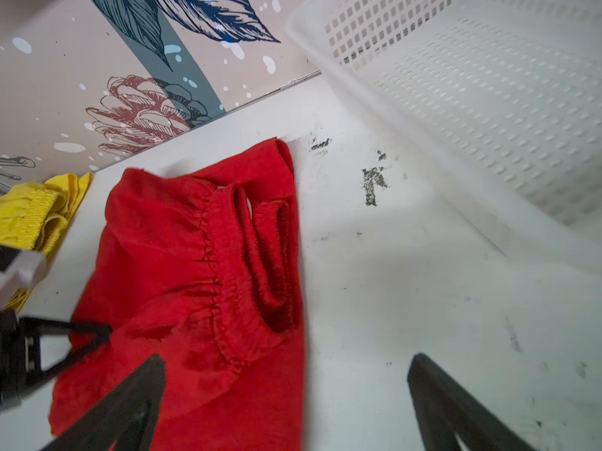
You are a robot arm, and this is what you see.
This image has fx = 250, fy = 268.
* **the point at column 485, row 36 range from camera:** 298 mm
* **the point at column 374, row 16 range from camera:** 312 mm
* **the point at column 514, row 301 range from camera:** 189 mm
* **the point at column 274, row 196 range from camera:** 301 mm
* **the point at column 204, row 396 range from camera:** 219 mm
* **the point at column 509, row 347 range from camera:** 179 mm
